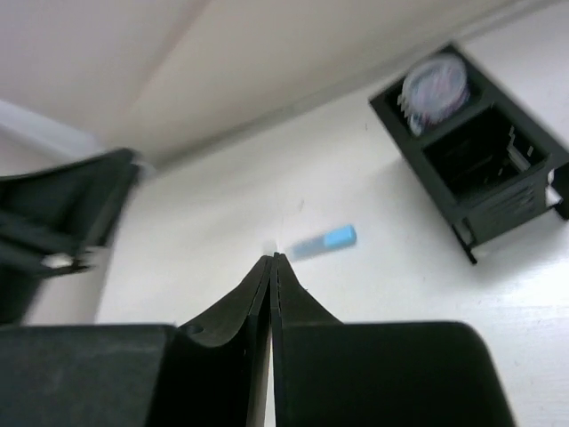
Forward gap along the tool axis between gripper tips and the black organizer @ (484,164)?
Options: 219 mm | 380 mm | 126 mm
219 mm
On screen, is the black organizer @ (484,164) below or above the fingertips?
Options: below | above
above
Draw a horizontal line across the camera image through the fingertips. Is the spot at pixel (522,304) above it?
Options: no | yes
no
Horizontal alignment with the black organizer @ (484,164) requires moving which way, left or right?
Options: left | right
right
